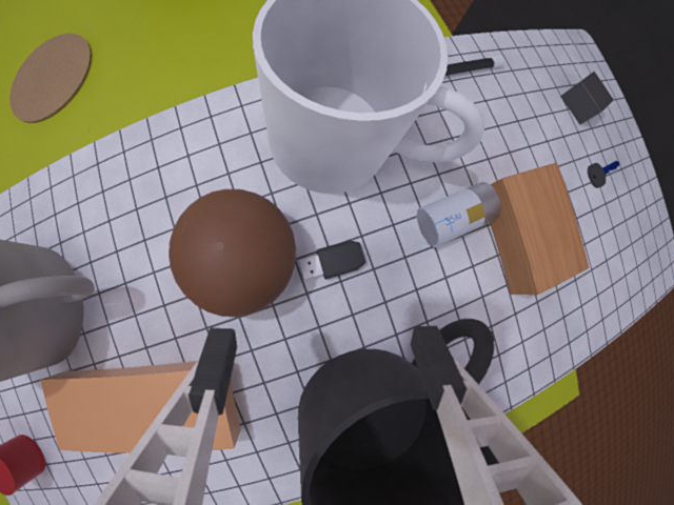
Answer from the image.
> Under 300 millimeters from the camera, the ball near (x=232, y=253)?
Yes.
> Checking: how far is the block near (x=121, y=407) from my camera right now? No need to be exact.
Around 171 millimeters.
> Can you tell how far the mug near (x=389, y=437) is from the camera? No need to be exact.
Around 213 millimeters.
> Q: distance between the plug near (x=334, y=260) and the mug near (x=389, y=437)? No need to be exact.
Around 120 millimeters.
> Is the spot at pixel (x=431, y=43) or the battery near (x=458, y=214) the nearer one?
The spot at pixel (x=431, y=43).
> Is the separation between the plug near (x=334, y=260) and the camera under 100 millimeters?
No.
